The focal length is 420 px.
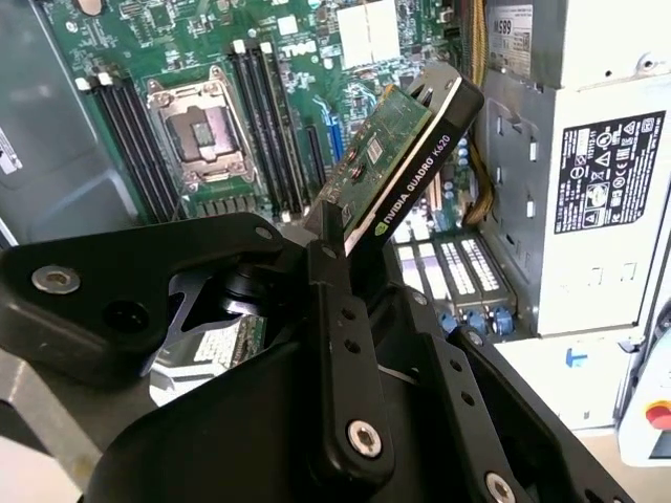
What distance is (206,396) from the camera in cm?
6.7

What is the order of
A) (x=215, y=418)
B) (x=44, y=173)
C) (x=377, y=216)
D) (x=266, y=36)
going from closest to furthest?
(x=215, y=418), (x=377, y=216), (x=44, y=173), (x=266, y=36)

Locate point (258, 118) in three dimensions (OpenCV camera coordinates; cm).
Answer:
(-6.6, -11.4, 35.9)

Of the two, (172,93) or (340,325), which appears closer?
(340,325)

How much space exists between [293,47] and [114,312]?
0.313 m

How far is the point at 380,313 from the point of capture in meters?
0.120

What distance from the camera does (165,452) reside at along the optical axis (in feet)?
0.185

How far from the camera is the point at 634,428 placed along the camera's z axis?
1.784 feet

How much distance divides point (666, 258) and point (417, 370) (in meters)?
0.247

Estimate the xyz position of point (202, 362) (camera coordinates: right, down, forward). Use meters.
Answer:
(-0.105, 0.089, 0.332)

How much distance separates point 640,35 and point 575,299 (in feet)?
0.511

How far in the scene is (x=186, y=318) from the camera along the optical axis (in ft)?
0.332

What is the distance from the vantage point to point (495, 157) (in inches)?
12.73

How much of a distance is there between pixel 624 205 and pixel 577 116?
6.5cm

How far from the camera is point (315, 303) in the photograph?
0.302 ft

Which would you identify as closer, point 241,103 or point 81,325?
point 81,325

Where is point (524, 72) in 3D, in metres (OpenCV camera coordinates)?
(0.114, -0.106, 0.246)

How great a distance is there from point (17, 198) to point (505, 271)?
361mm

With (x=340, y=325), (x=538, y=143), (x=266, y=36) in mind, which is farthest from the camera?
(x=266, y=36)

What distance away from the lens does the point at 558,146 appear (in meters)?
0.223

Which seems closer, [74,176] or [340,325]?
[340,325]

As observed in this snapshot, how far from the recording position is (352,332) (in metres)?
0.087
